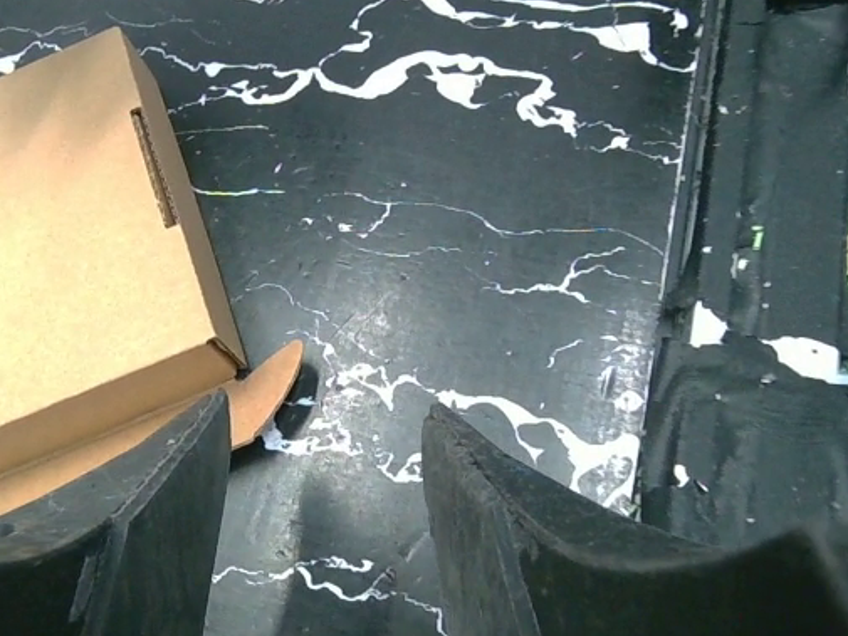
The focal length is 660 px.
Question: Along the approach axis only, how far from the fingertips to the thin brown corrugated-cardboard paper box near x=19, y=309 in millimeters? Number only.
Answer: 51

Question: Does the thin brown corrugated-cardboard paper box near x=19, y=309 lie on the left-hand or right-hand side of the gripper?
Answer: left

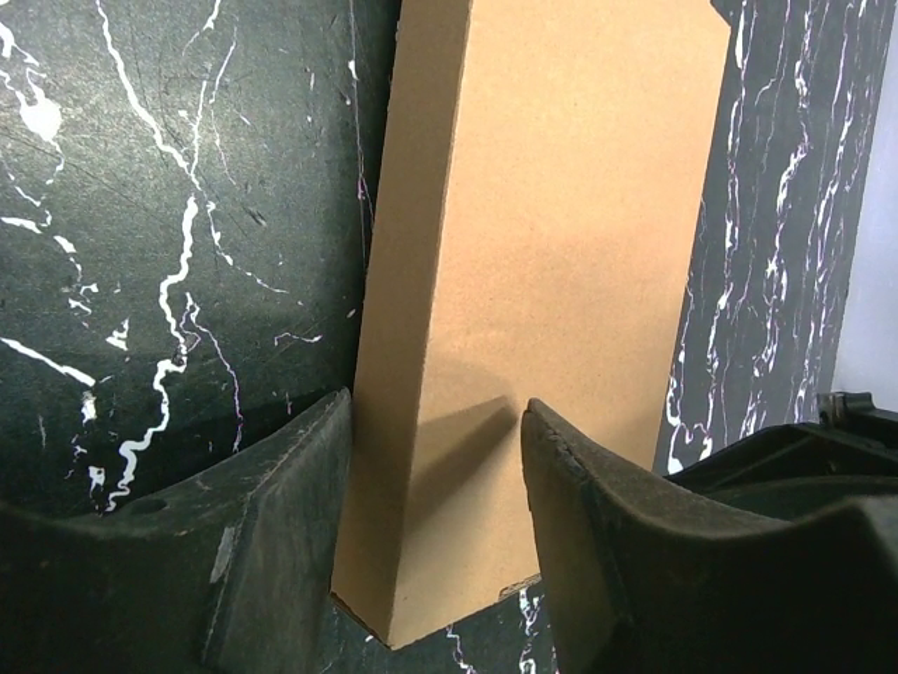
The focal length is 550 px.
Question: Along the approach axis only, how far from the fingertips to the thin brown corrugated-cardboard paper box near x=550, y=125 in millimeters? Number only.
Answer: 50

Question: Does the thin brown corrugated-cardboard paper box near x=550, y=125 lie on the left-hand or right-hand side of the gripper?
Answer: right

